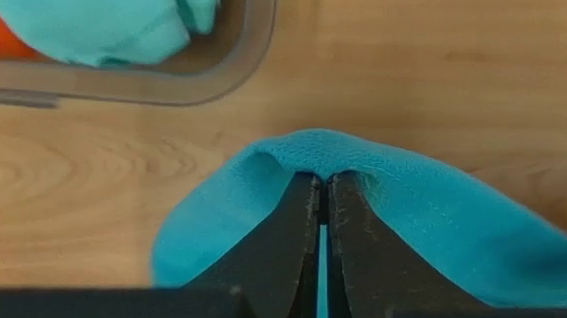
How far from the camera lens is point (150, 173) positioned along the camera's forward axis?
367 mm

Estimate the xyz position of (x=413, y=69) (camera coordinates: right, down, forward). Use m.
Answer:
(0.072, -0.050, 0.348)

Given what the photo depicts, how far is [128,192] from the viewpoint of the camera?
0.369m

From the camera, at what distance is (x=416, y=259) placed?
90mm

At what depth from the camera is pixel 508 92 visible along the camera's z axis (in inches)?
13.52

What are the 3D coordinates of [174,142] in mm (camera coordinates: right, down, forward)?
(-61, -10, 365)

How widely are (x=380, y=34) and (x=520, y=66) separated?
79mm

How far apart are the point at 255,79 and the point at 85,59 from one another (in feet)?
0.318

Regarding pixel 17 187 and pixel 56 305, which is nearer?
pixel 56 305

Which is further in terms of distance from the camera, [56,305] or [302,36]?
[302,36]

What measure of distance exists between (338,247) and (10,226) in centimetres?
32.6

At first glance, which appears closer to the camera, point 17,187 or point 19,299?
point 19,299

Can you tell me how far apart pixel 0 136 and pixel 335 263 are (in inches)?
13.09

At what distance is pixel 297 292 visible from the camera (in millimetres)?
80

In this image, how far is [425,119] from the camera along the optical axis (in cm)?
34.9

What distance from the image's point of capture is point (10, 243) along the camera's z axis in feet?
1.240

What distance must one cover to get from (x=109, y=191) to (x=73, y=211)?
0.93 inches

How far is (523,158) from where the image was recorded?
345mm

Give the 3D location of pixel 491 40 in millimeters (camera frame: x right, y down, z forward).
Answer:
(116, -66, 343)

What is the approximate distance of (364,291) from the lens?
78 mm

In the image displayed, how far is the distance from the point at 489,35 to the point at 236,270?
0.967 feet
